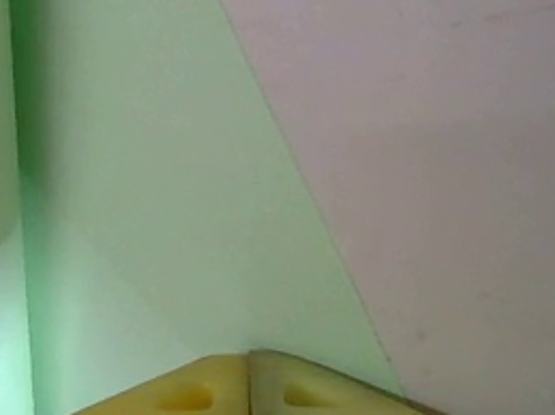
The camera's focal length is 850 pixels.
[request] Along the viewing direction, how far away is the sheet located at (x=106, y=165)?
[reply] Around 0.097 m
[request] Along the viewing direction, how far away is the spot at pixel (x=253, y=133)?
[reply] Around 0.079 m
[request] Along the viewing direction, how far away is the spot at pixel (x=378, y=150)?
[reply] Around 0.070 m
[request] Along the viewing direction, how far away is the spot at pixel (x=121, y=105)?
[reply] Around 0.090 m
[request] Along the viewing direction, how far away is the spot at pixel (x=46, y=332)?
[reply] Around 0.131 m
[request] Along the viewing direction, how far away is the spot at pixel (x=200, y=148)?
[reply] Around 0.085 m
